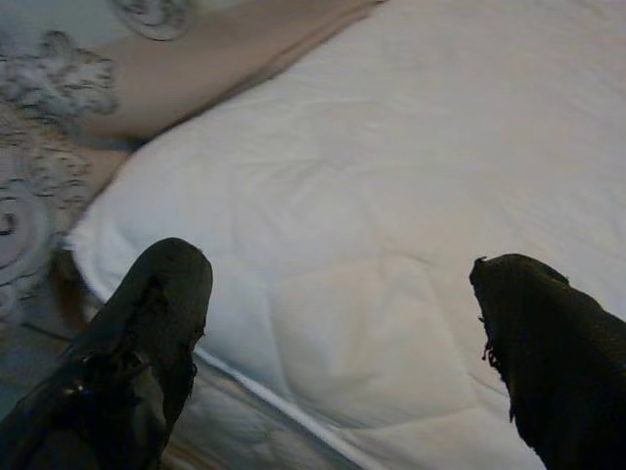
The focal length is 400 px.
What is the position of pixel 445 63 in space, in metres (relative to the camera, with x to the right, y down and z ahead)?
(0.208, -0.267, 0.628)

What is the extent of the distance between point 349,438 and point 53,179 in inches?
12.11

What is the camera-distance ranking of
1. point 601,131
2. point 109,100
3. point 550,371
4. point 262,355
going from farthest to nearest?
point 601,131 → point 109,100 → point 262,355 → point 550,371

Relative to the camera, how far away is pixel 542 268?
8.7 centimetres

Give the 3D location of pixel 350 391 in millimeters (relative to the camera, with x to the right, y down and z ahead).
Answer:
(27, 116, 288)

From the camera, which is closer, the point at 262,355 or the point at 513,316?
the point at 513,316

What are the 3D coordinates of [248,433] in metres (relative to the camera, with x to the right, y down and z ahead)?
(-0.053, 0.165, 0.326)

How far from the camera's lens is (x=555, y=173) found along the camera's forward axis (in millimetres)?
431

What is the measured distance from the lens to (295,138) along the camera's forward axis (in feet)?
1.455

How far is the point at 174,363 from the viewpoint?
0.245ft

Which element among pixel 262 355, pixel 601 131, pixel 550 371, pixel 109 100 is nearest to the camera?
pixel 550 371

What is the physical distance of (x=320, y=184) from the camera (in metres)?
0.390

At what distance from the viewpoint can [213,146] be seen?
0.425 metres

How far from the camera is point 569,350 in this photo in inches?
2.71

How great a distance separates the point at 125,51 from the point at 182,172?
0.131 m

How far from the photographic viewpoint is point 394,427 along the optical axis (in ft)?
0.921

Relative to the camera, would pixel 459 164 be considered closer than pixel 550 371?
No

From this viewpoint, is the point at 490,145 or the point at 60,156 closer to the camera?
the point at 60,156

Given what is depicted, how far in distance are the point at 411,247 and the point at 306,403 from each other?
0.152m

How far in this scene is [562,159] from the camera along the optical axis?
1.485 feet

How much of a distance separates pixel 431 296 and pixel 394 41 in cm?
53.0

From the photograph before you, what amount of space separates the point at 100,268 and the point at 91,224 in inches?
1.67

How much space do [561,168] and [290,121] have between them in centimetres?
30.9
